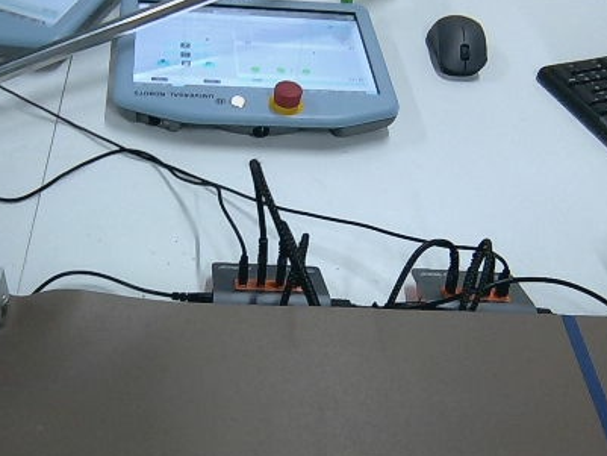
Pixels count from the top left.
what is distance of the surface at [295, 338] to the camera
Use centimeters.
44.1 centimeters

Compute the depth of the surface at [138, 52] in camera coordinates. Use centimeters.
76.3 centimeters

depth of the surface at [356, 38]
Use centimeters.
85.3 centimeters

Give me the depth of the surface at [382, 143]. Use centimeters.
77.2 centimeters

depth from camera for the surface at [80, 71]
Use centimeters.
77.1 centimeters

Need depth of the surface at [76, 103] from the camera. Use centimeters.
73.4 centimeters

